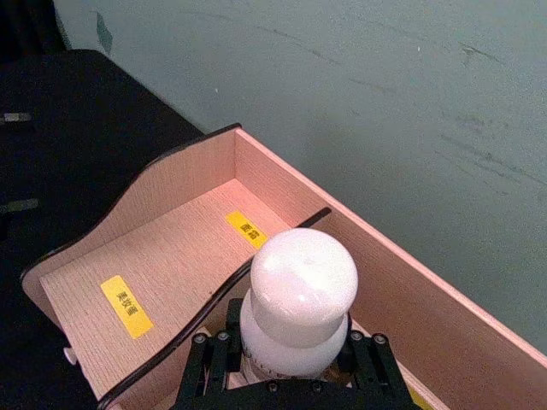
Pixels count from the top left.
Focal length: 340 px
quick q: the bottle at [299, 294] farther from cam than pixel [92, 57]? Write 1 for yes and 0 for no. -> 0
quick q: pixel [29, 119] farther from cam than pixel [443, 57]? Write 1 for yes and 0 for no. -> 1
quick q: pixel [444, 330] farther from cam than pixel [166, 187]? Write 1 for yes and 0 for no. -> 0
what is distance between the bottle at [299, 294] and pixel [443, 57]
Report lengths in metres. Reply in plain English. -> Pixel [443, 57] lies at a distance from the bottle at [299, 294] of about 0.205 m.
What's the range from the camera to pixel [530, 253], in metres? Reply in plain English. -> Pixel [530, 253] is at a depth of 0.241 m.
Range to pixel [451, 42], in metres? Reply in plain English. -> The distance between the lens and pixel [451, 42] is 0.214 m.
